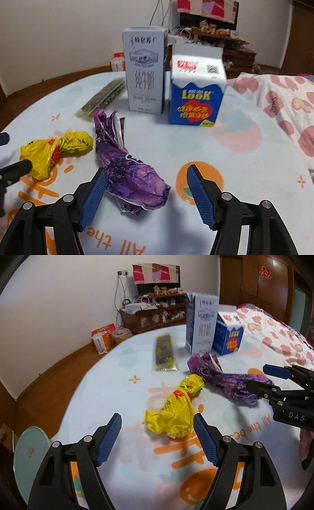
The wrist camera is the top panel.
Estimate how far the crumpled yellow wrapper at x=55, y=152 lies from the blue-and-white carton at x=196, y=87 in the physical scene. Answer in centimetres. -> 19.1
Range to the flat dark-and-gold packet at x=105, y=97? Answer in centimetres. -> 23.6
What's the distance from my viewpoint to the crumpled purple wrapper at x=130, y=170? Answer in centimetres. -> 12.3
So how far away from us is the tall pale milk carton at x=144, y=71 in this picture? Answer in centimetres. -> 19.0
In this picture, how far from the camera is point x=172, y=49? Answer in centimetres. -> 17.6
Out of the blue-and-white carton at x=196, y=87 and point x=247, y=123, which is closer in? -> blue-and-white carton at x=196, y=87
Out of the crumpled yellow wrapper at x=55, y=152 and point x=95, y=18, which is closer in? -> crumpled yellow wrapper at x=55, y=152
